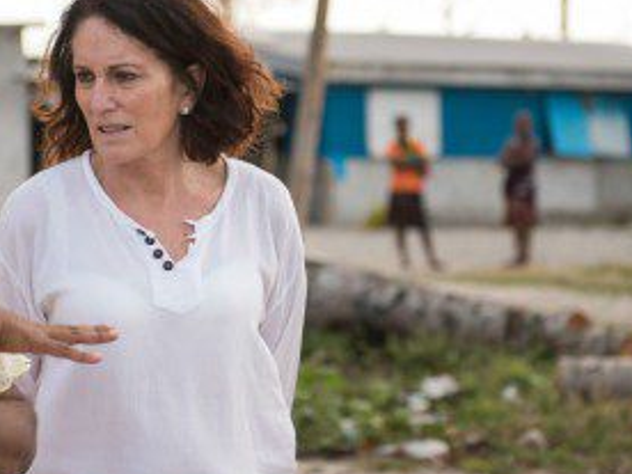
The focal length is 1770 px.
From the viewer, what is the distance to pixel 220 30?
130 inches

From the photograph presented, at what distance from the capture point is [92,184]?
10.5 feet

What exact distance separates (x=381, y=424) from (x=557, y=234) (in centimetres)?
1574

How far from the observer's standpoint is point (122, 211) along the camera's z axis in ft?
10.4

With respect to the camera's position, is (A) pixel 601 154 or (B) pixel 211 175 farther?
(A) pixel 601 154

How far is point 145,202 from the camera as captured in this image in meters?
3.20

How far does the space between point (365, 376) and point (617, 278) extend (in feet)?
21.2

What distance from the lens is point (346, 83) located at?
25.5 metres

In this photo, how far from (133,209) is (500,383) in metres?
6.90

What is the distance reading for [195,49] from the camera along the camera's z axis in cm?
326

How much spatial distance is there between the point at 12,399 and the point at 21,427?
6cm

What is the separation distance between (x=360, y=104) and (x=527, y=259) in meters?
8.08

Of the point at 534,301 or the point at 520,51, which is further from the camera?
the point at 520,51

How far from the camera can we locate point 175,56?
3.23 metres

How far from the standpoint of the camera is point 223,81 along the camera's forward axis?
3346mm

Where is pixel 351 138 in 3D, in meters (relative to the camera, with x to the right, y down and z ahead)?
(0.51, -1.43, 25.65)

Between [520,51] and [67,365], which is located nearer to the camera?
[67,365]

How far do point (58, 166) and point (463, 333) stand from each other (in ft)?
26.0

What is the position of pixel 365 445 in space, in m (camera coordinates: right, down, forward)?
(0.24, 1.02, 8.66)

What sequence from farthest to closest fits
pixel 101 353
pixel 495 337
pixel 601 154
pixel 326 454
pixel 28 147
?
pixel 601 154 > pixel 28 147 > pixel 495 337 > pixel 326 454 > pixel 101 353

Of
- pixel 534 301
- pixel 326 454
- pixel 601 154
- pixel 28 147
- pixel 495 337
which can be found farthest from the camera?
pixel 601 154

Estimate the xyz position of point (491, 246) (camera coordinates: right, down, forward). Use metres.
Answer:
(2.15, 0.11, 21.73)

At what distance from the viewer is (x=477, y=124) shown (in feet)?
87.9
